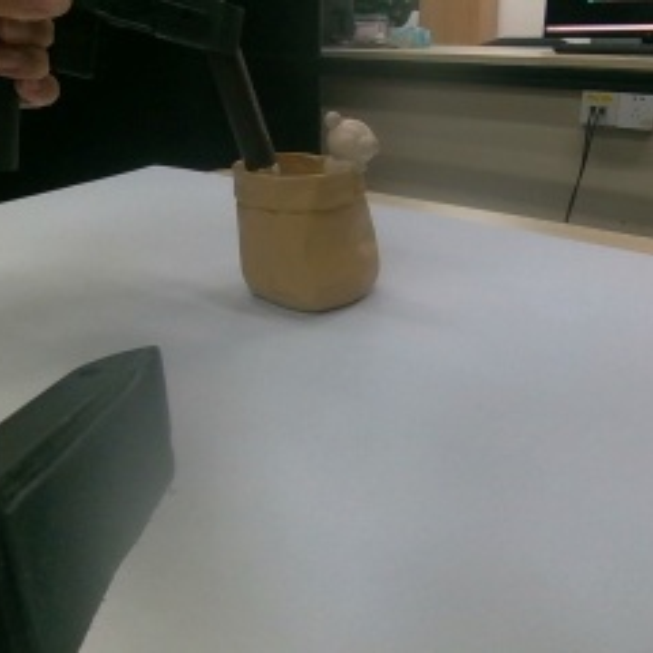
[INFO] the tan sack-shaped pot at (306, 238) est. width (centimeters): 8
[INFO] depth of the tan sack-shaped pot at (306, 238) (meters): 0.32
